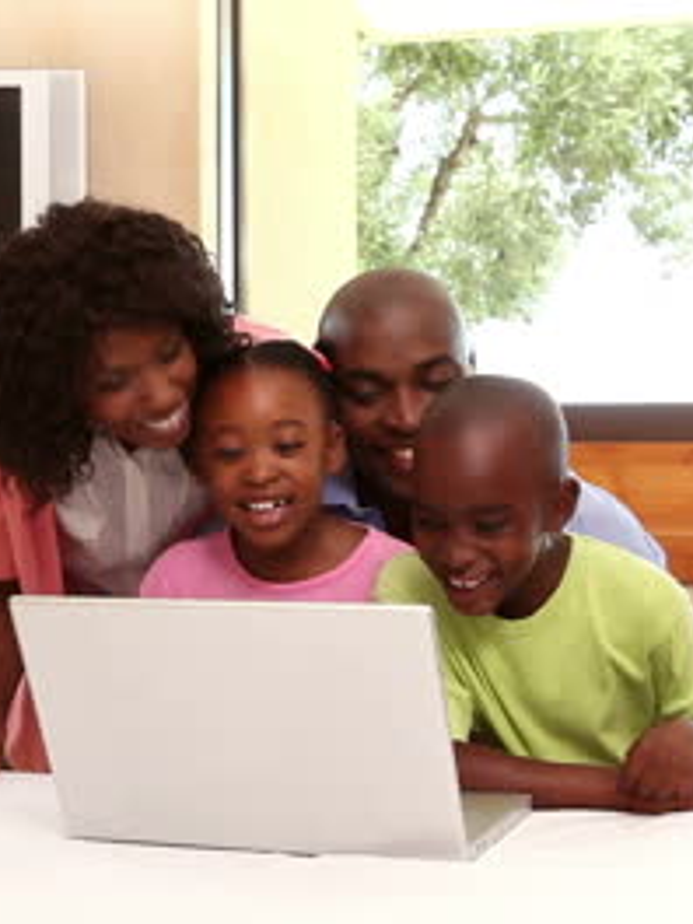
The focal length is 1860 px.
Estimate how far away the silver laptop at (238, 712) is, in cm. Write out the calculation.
Edge pixels: (55, 786), (527, 800)
Actual size ≈ 28.2 cm
Apparent size = sqrt((527 - 55)^2 + (800 - 786)^2) = 472 px
Depth = focal length * actual size / apparent size = 1860 * 28.2 / 472 = 111.1 cm
